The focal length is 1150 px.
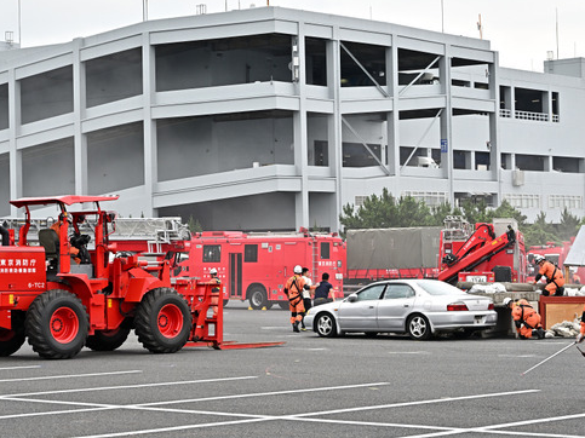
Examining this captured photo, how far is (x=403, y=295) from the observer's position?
25.3 meters

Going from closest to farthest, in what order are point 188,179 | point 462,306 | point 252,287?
point 462,306, point 252,287, point 188,179

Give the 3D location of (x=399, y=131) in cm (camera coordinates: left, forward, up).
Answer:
(-739, 7963, 609)

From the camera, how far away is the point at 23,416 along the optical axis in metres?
12.1

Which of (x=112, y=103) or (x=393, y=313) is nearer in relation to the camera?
(x=393, y=313)

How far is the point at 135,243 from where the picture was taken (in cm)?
3648

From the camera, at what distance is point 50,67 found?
73.9 metres

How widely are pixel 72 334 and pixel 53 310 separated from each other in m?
0.78

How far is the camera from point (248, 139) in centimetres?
7446

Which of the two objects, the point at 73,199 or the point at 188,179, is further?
the point at 188,179

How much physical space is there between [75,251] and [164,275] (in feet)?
7.14

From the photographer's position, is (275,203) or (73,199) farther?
(275,203)

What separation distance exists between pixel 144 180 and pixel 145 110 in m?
4.80

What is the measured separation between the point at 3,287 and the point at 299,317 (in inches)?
447

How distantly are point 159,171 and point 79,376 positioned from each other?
5988cm

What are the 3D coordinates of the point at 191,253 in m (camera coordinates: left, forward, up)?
(4.09, 46.52, -1.40)

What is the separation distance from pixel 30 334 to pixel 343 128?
58.8 metres

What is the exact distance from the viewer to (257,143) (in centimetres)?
7447

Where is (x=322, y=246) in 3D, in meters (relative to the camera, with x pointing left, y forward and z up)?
(-1.21, 45.98, -1.09)

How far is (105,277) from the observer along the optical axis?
20.7 metres

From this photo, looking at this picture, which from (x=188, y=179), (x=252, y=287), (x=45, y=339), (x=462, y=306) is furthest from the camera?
(x=188, y=179)

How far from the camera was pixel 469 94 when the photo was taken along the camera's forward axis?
7879 centimetres

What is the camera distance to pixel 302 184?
6898 centimetres
